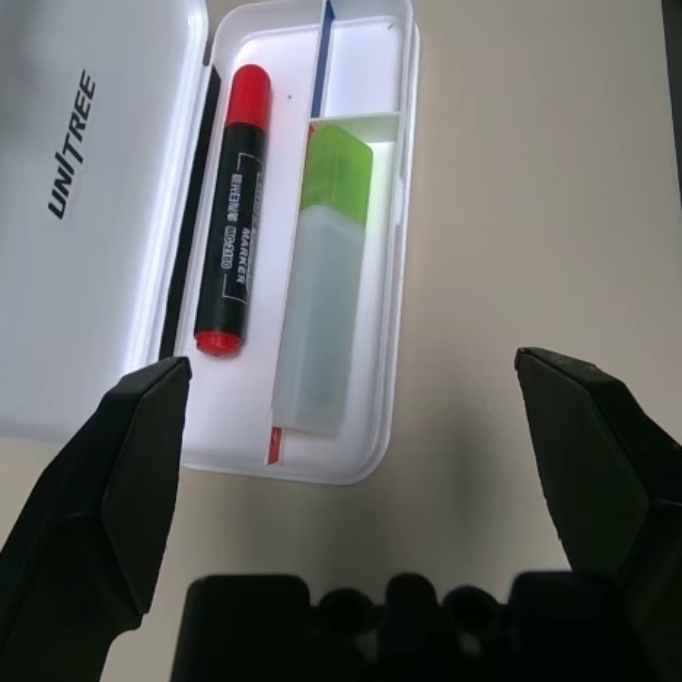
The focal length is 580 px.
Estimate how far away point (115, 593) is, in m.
0.084
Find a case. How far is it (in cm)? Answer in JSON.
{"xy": [360, 82], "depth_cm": 23.7}
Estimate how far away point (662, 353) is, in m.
0.181
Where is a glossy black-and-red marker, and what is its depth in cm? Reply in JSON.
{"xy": [229, 219], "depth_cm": 21.8}
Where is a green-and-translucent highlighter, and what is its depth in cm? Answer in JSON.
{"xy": [322, 293], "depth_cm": 19.9}
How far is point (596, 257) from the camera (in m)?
0.195
